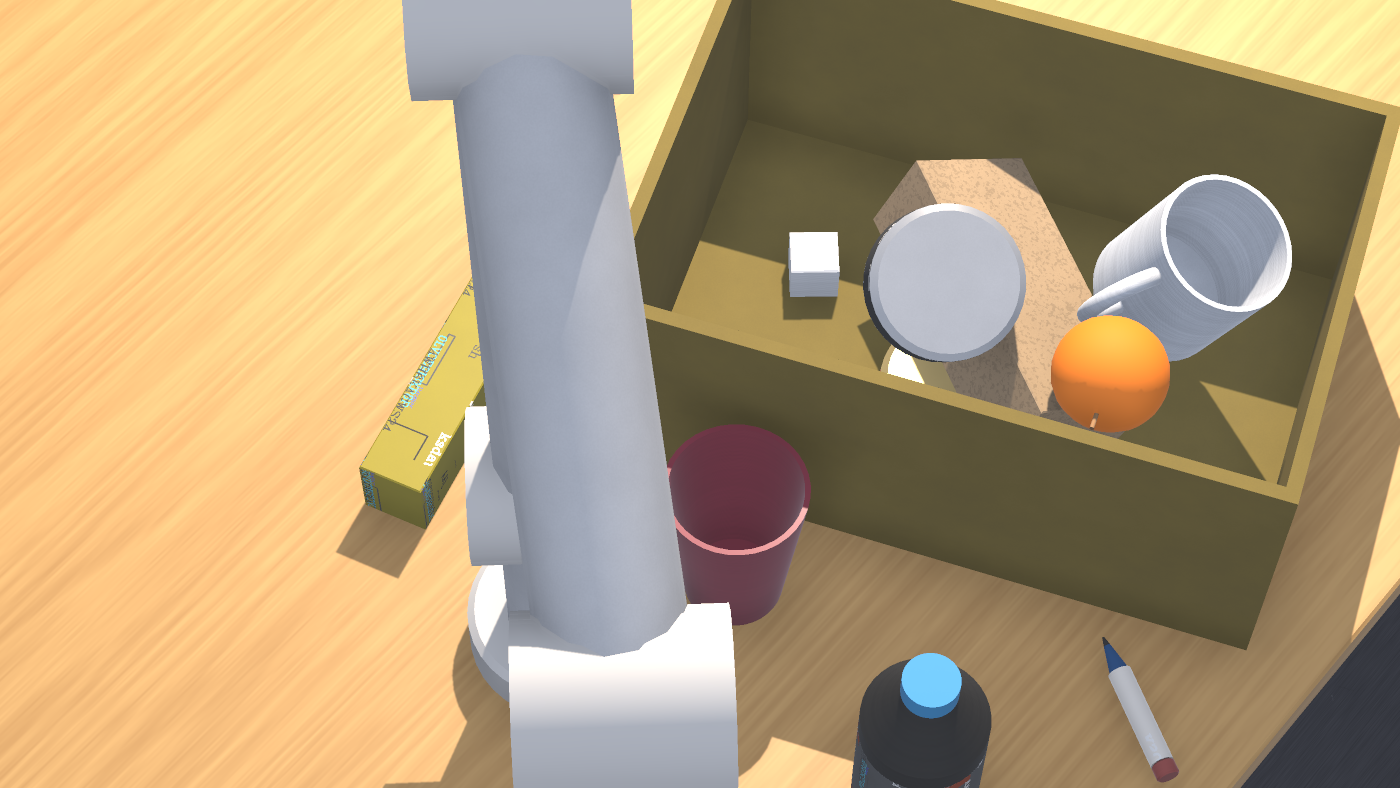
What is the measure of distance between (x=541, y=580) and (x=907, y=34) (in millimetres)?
660

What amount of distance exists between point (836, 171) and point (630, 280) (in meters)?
0.69

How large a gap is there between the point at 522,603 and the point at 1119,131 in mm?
450

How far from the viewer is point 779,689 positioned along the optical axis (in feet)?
5.68

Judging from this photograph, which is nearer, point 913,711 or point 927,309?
point 913,711

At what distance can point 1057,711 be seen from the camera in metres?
1.73

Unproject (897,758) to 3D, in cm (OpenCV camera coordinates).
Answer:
(10.0, 18.4, 159.3)

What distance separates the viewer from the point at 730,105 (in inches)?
72.79

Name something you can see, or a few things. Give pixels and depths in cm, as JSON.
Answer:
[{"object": "bottle", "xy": [922, 727], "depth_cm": 158.2}, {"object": "block", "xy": [813, 264], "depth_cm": 183.5}]

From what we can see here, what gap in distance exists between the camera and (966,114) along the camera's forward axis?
6.051 feet

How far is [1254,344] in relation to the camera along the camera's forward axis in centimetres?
184.2

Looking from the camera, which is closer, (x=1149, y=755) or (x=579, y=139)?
(x=579, y=139)

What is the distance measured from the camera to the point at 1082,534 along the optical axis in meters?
1.70

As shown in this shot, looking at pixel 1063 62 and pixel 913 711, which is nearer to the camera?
pixel 913 711

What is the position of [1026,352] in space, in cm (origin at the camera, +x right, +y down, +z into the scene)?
(17.8, -2.3, 171.7)

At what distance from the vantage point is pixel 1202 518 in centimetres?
164.0

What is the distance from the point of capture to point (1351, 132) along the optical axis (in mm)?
1743

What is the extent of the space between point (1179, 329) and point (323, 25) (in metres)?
0.58
